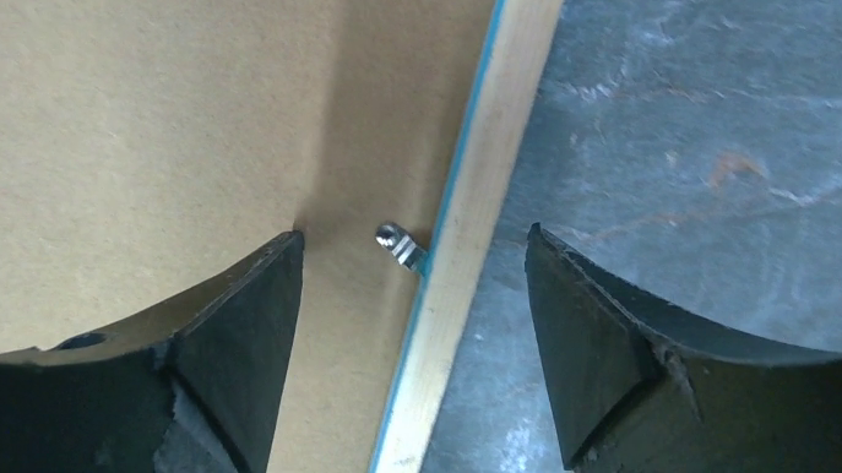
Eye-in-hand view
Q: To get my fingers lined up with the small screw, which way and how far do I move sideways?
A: 6 mm left
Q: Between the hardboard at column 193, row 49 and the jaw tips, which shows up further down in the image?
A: The jaw tips
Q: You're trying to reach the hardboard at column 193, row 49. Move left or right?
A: Left
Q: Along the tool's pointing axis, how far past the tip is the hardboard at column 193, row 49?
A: 36 mm
